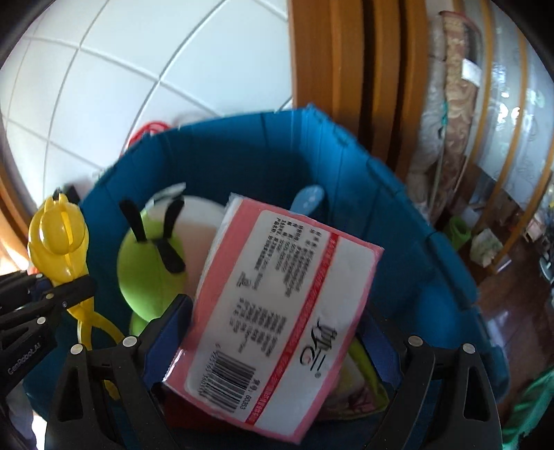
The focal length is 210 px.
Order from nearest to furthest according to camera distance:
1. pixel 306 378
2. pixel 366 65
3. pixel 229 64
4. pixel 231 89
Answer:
1. pixel 306 378
2. pixel 366 65
3. pixel 229 64
4. pixel 231 89

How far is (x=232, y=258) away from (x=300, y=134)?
0.444 meters

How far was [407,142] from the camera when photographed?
2.077 feet

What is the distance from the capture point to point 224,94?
0.581m

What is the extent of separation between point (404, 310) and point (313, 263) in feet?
0.428

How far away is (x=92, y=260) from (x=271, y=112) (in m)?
0.450

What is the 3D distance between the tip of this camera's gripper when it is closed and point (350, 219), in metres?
0.180

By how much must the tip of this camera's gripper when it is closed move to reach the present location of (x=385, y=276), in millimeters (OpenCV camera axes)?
(110, 3, 59)

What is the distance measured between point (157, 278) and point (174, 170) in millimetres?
451

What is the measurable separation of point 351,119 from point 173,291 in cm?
67.8

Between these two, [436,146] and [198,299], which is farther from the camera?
[436,146]

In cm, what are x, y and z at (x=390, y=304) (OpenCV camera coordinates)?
(11.6, 6.8, 18.0)

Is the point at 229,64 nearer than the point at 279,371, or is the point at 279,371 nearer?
the point at 279,371

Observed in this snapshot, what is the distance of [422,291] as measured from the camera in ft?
0.439

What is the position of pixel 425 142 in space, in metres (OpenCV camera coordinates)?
(0.591, -0.365, 0.611)

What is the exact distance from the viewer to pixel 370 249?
0.309 feet

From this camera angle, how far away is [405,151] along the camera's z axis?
659 millimetres

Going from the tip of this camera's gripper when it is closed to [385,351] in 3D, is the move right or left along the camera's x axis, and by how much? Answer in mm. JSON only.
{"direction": "right", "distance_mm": 45}

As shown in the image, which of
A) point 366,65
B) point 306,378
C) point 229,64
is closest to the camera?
point 306,378

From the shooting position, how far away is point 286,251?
0.316ft

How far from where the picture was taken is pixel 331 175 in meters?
0.319

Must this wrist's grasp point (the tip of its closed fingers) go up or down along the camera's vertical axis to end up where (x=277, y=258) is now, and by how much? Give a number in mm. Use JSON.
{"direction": "up", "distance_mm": 27}

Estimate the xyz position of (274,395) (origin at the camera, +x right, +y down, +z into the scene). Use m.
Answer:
(0.001, 0.073, 0.077)

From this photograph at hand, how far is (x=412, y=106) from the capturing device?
1.743ft

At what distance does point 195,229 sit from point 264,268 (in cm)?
7.5

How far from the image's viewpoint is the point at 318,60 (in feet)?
1.481

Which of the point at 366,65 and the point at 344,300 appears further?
the point at 366,65
